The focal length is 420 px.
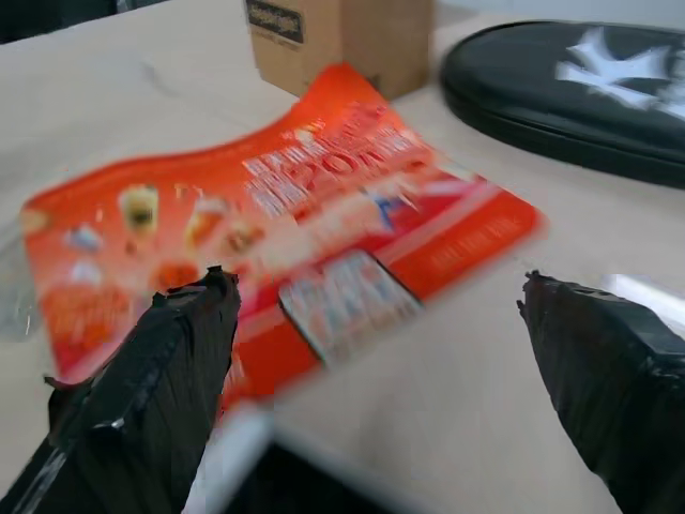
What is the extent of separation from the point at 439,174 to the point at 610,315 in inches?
7.80

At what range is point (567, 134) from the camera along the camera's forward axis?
0.814 ft

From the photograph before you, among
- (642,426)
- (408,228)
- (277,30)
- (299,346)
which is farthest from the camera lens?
(277,30)

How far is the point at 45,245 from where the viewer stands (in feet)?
0.72

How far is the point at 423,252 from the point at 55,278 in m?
0.18

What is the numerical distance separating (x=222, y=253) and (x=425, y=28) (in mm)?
244

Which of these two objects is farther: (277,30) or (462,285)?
(277,30)

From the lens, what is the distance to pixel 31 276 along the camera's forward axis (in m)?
0.21

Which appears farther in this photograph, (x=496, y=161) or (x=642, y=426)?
(x=496, y=161)

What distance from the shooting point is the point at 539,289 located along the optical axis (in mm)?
95

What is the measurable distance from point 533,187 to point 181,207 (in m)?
0.20

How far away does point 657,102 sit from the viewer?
254 millimetres

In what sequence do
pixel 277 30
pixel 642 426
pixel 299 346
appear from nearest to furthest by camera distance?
1. pixel 642 426
2. pixel 299 346
3. pixel 277 30

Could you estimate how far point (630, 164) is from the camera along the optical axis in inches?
9.36

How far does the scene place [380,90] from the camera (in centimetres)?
32.4

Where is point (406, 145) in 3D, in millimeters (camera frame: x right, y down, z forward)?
(46, -74, 283)

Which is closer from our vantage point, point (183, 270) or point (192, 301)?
point (192, 301)

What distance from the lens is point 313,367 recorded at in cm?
17.3

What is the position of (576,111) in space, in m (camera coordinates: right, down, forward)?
(0.143, -0.087, 0.252)

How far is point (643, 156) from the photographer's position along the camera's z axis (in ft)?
0.76

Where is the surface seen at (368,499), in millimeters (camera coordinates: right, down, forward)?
(10, 79, 137)

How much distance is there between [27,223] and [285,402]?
18.0 cm

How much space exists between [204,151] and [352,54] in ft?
0.40
